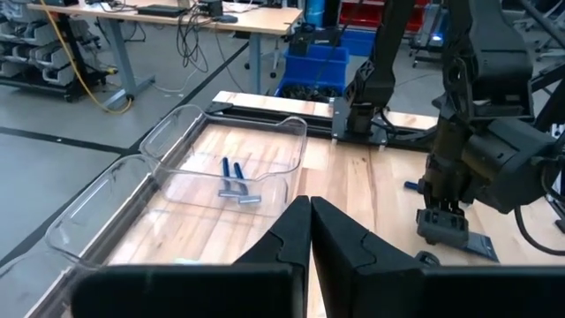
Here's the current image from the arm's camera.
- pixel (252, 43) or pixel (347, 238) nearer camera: Pixel (347, 238)
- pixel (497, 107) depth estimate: 30.0 centimetres
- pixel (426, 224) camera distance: 34.8 centimetres
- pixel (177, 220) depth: 46.4 centimetres
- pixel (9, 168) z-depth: 177.0 centimetres
